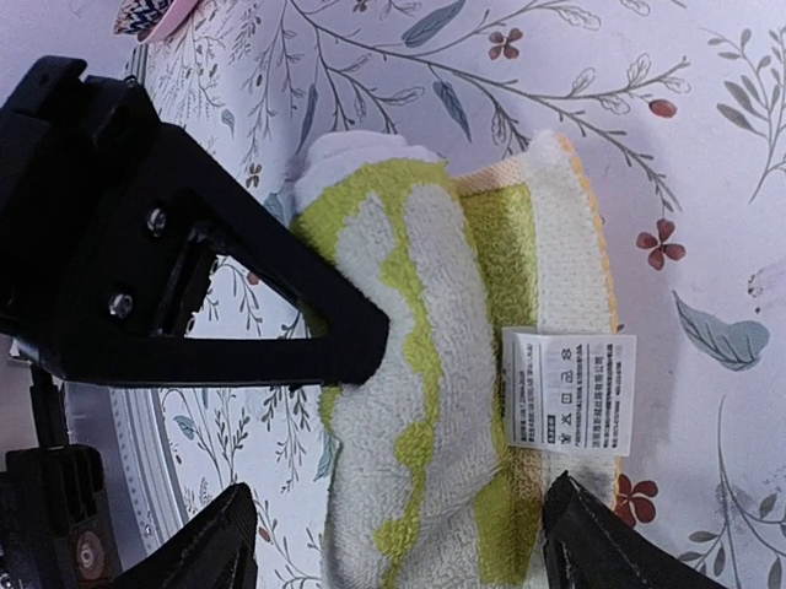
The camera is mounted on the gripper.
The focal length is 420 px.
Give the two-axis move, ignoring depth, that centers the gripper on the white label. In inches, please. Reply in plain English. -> Relative to where the gripper currently aims, the white label lies 1.6 inches right and 1.1 inches up.
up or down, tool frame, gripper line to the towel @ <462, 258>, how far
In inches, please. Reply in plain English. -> According to the wrist camera, the towel @ <462, 258> sits relative to the claw's center line at 2.0 inches up.
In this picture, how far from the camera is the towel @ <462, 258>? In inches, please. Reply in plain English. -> The depth at the towel @ <462, 258> is 3.9 inches.
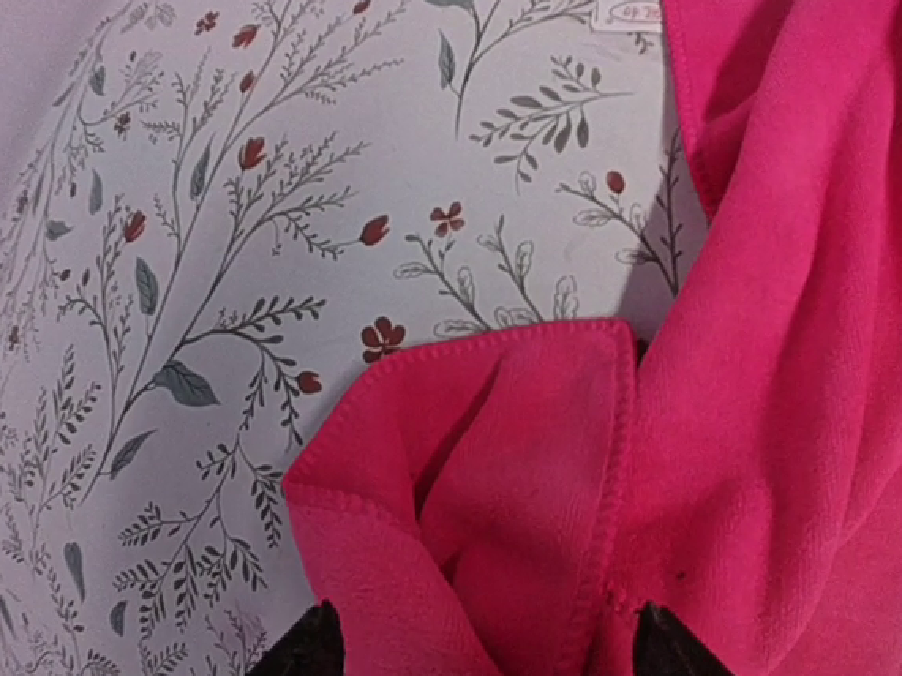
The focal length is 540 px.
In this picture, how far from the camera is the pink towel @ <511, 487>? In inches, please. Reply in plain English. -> The depth at the pink towel is 5.5 inches.
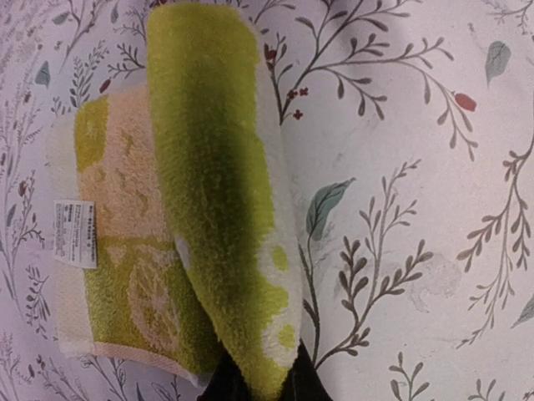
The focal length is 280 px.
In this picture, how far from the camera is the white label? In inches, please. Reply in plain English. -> The depth at the white label is 4.4 inches.
